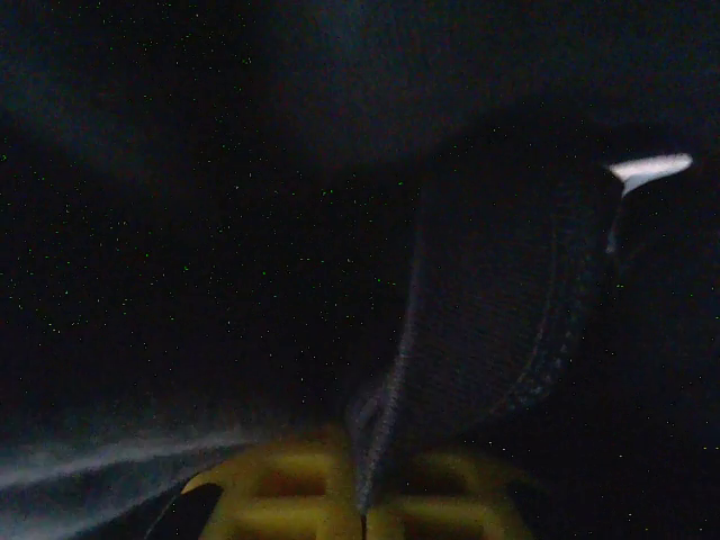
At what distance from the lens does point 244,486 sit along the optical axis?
65mm

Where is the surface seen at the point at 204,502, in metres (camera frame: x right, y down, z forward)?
(-0.021, 0.032, 0.061)

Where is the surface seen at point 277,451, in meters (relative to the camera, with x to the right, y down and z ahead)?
(-0.013, 0.030, 0.073)

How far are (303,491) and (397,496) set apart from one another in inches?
0.73

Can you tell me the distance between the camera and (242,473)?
68 millimetres

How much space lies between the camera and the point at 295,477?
0.072m

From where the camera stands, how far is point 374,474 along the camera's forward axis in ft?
0.210

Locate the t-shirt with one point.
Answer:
[495, 316]

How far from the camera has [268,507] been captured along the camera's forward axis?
60mm

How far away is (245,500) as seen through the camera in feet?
0.201

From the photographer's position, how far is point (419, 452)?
2.83 inches

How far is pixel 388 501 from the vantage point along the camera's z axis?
0.199 ft
